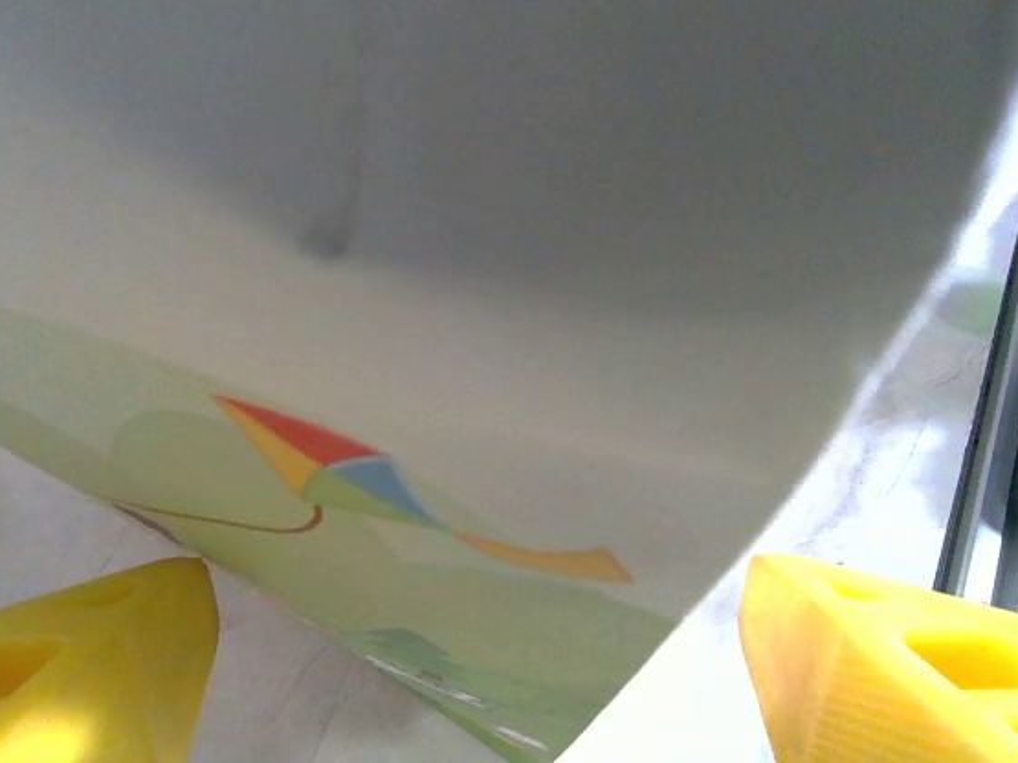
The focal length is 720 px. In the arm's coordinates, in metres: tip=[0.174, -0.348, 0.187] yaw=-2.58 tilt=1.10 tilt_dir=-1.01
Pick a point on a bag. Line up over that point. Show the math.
Bag: pixel (497, 158)
Where the gripper would land: (477, 750)
Gap right in the image ≈ 0.001 m
Gap up in the image ≈ -0.003 m
Image right, in the arm's axes = (cos(yaw), sin(yaw)) = (cos(-2.58), sin(-2.58)) = (-0.846, -0.533)
Image up, in the arm's axes = (-sin(yaw), cos(yaw)) = (0.533, -0.846)
Move = gap right · image right + gap up · image up = 0.001 · (-0.846, -0.533) + (-0.003) · (0.533, -0.846) = (-0.002, 0.002) m
Goal = tip + move = (0.174, -0.348) + (-0.002, 0.002) = (0.172, -0.346) m
Distance to move = √((-0.002)² + 0.002²) = 0.003 m
Lined up before the move (within 0.02 m)? 0.003 < 0.02, so yes
